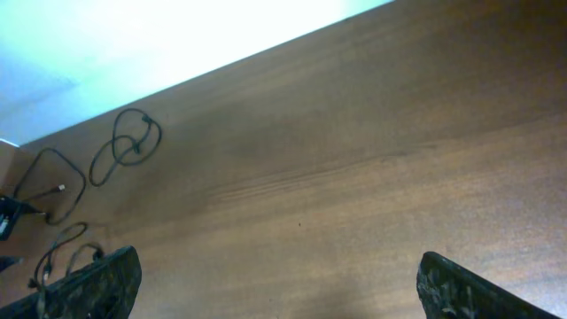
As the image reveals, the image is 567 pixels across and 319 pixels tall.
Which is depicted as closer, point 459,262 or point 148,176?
point 459,262

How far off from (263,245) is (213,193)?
17.2 cm

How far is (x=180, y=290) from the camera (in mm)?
570

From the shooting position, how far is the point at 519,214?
1.448 ft

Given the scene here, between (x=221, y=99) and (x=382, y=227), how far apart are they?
0.516 m

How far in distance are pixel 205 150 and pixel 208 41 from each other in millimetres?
292

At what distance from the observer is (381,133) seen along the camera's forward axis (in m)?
0.578

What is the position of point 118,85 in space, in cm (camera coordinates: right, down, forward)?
(-47.8, -21.5, 84.0)

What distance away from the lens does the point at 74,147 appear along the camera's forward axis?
35.23 inches

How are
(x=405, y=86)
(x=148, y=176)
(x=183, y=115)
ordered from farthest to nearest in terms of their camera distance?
(x=183, y=115)
(x=148, y=176)
(x=405, y=86)

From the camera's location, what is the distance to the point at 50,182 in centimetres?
85.6

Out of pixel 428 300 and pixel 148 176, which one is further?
pixel 148 176

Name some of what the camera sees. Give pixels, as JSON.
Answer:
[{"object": "cables", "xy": [124, 145]}]

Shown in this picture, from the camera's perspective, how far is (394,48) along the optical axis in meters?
0.659

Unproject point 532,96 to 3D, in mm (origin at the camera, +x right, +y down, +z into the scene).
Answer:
(453, -113, 514)

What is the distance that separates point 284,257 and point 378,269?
16.5 cm

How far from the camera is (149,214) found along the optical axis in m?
0.679

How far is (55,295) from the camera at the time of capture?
0.062 metres
